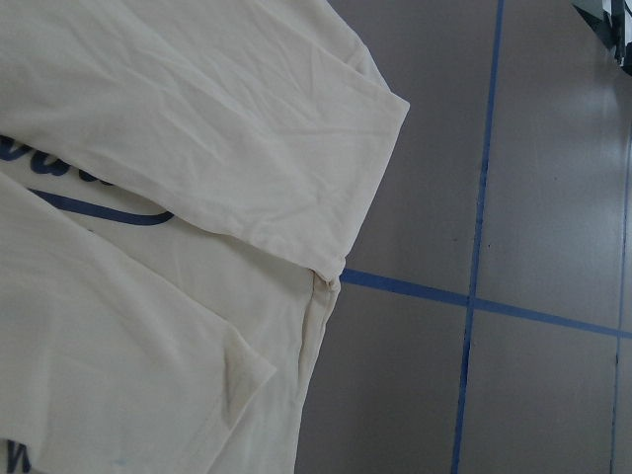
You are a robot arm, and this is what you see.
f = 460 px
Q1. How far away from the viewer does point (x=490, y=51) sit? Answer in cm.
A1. 45 cm

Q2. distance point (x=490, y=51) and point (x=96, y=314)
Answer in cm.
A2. 42 cm

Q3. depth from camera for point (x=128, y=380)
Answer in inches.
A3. 9 in

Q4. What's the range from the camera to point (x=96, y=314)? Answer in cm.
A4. 21 cm

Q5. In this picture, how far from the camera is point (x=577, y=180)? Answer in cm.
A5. 58 cm

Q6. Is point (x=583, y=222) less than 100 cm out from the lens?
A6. yes

